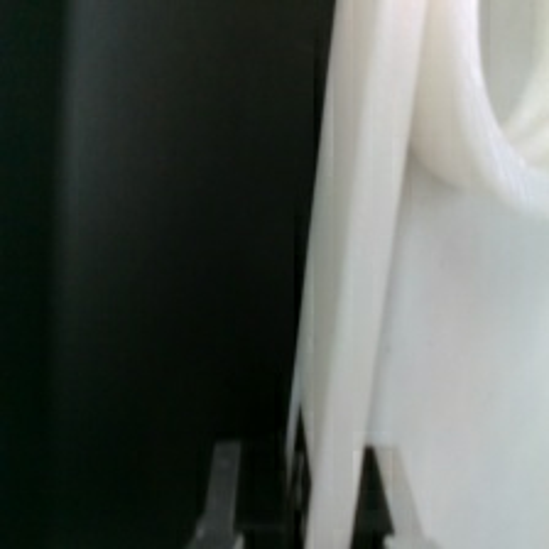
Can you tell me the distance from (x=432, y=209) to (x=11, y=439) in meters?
0.111

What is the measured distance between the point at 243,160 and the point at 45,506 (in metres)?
0.066

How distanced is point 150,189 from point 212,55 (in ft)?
0.070

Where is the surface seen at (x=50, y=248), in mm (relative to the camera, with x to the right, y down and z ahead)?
(-49, -3, 84)

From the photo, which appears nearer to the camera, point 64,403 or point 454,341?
point 64,403

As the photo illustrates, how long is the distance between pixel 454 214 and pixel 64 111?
10.0 centimetres

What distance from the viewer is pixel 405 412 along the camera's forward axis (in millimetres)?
117

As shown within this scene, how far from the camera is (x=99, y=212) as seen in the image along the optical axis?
0.085 metres

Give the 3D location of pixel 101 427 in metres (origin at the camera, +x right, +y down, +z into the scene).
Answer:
(-0.042, 0.021, 0.091)

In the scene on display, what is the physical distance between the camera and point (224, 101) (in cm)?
8.5

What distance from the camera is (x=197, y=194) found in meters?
0.087

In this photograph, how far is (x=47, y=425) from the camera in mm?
89

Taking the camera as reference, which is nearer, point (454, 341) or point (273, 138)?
point (273, 138)

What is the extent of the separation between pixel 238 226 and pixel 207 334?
0.65 inches

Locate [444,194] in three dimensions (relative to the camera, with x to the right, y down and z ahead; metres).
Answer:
(0.047, -0.012, 0.110)

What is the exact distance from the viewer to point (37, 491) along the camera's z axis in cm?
9.1

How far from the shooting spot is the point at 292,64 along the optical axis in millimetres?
86

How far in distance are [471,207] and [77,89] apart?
102 millimetres

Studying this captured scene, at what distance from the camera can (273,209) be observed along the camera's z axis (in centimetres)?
9.0

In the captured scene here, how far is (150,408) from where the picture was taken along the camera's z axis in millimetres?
92

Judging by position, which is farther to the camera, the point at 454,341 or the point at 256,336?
the point at 454,341
